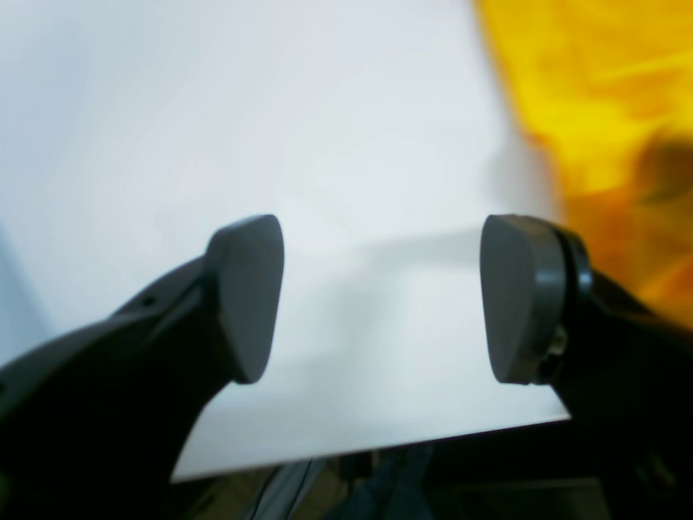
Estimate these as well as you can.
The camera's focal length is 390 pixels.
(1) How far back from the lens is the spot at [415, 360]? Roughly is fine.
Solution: 0.18 m.
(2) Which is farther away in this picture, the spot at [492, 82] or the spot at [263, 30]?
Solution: The spot at [263, 30].
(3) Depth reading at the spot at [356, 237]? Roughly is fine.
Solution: 0.18 m.
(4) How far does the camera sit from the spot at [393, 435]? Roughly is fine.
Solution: 0.20 m.
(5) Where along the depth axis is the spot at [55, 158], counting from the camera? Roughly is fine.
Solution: 0.27 m.
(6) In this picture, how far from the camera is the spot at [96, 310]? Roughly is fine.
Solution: 0.31 m.
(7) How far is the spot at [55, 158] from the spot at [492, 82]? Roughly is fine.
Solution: 0.27 m.
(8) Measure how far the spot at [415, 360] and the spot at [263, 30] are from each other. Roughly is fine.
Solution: 0.16 m.
